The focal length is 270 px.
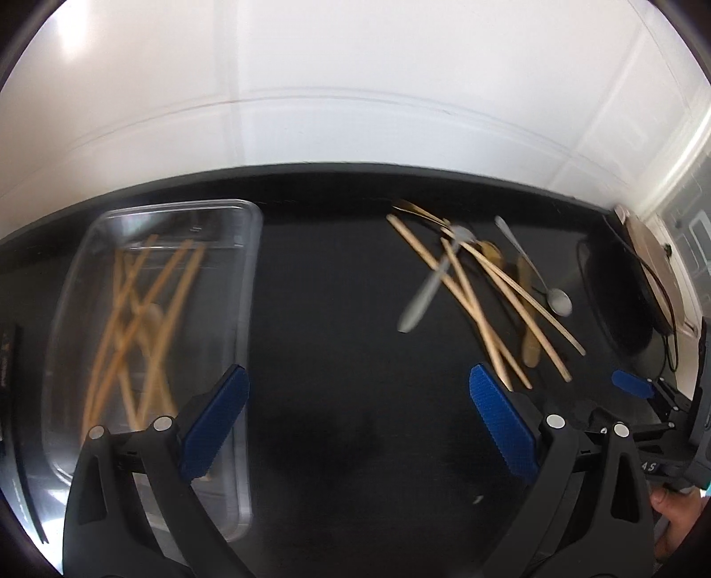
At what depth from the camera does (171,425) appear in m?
0.063

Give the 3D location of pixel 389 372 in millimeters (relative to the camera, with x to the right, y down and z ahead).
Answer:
(29, 71, 229)

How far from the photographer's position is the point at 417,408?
21.6 centimetres

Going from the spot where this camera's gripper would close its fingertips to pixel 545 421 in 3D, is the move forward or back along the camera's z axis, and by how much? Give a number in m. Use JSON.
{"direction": "back", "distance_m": 0.065}

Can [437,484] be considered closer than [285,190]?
Yes

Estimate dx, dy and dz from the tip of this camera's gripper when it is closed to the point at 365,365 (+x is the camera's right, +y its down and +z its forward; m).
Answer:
(0.008, 0.029, 0.098)

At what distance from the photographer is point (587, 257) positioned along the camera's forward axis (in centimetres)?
37.4

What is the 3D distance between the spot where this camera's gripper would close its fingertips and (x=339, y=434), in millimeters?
105

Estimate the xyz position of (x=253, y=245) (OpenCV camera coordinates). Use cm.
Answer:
(-8.8, -3.8, 22.2)

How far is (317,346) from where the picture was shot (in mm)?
230

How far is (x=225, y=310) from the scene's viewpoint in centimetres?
22.8

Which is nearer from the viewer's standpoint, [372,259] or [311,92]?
[311,92]

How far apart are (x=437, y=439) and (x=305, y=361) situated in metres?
0.133

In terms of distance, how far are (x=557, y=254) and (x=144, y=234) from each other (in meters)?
0.570

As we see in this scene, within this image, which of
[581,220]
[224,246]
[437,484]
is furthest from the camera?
[581,220]

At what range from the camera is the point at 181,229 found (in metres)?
0.240

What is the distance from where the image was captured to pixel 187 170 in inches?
9.38

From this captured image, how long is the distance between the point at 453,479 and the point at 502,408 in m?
0.163

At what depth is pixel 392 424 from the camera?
0.677 ft

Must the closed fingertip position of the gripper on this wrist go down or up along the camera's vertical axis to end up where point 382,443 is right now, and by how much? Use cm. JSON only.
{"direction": "down", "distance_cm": 9.0}

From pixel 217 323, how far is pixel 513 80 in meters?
0.386

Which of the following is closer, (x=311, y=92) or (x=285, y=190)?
(x=311, y=92)

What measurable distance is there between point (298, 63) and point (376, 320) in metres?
0.243

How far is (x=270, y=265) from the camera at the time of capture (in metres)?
0.261

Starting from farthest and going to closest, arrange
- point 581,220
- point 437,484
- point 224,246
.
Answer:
point 581,220, point 224,246, point 437,484

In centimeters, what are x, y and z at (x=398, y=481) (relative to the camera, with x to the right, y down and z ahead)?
(3.5, 15.6, 18.3)

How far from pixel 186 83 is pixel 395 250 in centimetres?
27.4
